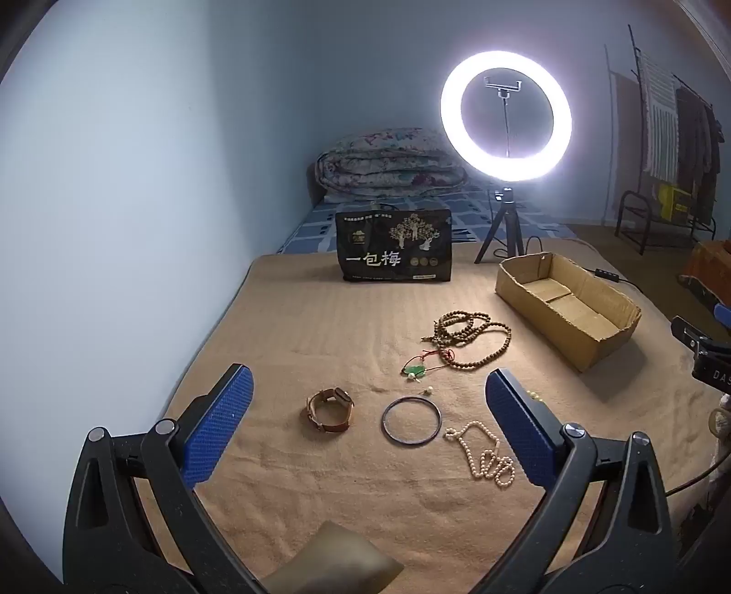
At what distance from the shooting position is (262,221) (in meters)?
0.771

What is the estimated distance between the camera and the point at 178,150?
0.388 metres

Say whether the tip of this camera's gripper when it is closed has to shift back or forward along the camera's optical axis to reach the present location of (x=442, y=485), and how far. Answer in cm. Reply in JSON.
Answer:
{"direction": "forward", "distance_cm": 10.3}

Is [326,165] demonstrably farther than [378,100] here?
No

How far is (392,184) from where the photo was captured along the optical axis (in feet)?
4.025

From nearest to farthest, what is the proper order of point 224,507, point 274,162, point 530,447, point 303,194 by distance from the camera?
point 530,447, point 224,507, point 274,162, point 303,194

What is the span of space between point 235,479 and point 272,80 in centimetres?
109.8

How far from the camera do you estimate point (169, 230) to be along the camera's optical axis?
15.41 inches

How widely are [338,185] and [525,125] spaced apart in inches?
36.67

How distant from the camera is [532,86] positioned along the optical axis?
35.4cm

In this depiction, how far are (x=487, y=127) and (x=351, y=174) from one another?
33.40 inches

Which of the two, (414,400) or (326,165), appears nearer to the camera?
(414,400)

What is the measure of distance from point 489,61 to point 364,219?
40.9 cm

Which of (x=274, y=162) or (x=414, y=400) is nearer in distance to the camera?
(x=414, y=400)

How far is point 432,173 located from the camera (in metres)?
1.207

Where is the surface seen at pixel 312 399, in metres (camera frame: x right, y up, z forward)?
(-0.068, -0.140, 0.331)

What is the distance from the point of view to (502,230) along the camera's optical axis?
82.5cm

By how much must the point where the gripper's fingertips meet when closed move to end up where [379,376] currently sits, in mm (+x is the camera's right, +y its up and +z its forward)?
(17, -86, 246)

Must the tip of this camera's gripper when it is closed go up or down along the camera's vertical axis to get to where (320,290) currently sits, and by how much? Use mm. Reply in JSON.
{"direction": "up", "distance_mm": 31}

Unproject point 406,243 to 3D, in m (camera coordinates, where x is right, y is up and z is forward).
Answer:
(0.080, 0.091, 0.561)

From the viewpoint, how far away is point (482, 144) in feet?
1.480

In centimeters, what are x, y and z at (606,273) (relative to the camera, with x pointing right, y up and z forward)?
(58.2, 3.6, 50.2)

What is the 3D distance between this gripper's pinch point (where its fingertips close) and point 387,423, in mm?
222

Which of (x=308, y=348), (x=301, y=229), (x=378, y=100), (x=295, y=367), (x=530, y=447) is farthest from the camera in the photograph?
(x=378, y=100)

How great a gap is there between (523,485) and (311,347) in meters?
0.361

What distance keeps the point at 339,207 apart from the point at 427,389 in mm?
1021

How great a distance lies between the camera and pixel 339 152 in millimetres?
1136
